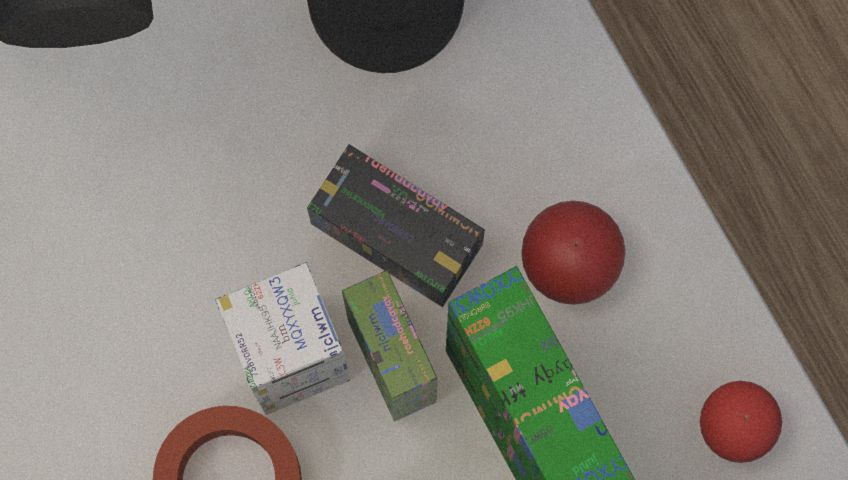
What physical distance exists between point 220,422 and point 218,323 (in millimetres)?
97

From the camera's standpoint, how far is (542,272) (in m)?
2.148

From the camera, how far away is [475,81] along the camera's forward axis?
2.236 m

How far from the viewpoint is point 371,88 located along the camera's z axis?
223.5 centimetres

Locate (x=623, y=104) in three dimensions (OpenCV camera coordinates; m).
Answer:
(0.162, -0.110, 2.233)

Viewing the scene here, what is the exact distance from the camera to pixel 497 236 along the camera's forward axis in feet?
7.269

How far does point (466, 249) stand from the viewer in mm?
2135

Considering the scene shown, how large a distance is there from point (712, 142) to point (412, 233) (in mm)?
889

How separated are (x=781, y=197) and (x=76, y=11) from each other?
4.708ft

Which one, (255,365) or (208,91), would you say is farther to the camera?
(208,91)

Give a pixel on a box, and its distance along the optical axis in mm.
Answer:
(284,338), 2007 mm

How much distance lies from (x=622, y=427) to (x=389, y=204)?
260 mm

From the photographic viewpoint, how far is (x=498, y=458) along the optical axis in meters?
2.187

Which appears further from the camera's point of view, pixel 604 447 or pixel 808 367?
pixel 808 367

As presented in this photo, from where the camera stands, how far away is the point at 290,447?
84.26 inches

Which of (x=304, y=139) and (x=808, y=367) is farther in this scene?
(x=808, y=367)

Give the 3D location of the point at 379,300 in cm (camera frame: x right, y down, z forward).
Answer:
(-3.3, 4.5, 203.1)

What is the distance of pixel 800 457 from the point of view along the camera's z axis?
7.175 ft
